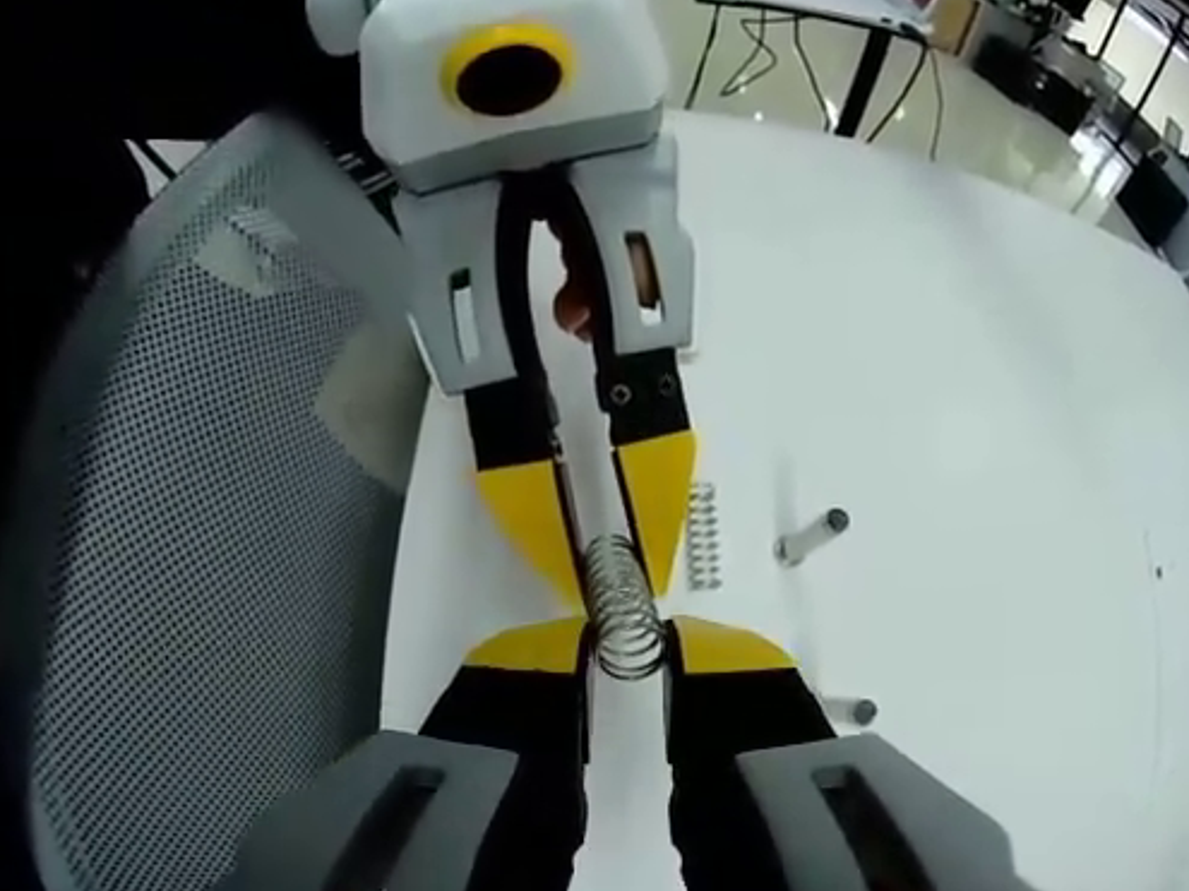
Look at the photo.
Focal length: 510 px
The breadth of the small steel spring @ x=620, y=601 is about 1.7 cm.
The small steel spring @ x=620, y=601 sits 12.4 cm from the camera.
